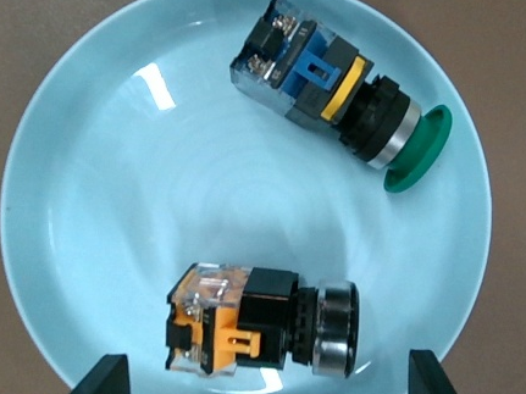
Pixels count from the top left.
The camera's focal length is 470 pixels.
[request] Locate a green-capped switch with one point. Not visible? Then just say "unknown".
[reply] (337,96)
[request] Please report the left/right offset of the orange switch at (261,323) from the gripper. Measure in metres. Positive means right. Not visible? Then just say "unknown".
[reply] -0.003
